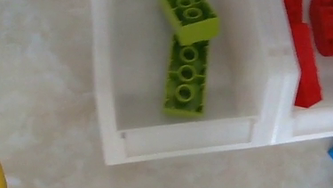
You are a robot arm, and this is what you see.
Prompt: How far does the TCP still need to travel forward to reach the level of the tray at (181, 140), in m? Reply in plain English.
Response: The forward distance from the fingertips along the tool axis to the tray at (181, 140) is 0.122 meters.

